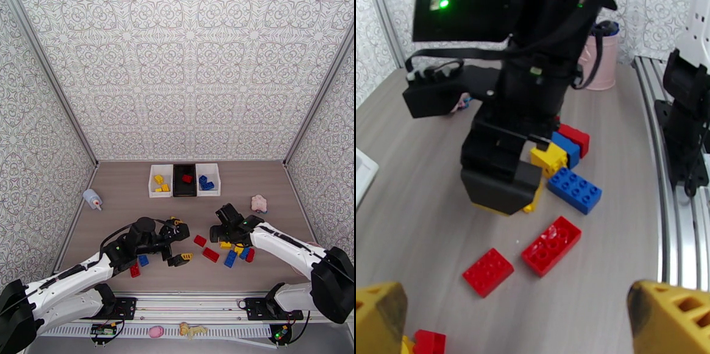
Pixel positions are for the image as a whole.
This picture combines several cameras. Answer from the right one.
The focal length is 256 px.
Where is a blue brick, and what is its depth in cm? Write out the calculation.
Pixel: (574, 190)
Edge pixels: (566, 201), (582, 177)
Size in the image = √((582 − 566)² + (201 − 177)²) = 29 px
Actual size ≈ 3.7 cm
Distance from the camera = focal length × actual size / size in the image = 256 × 3.7 / 29 = 32.7 cm
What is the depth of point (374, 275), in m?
0.285
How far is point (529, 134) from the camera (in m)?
0.185
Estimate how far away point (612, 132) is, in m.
0.381
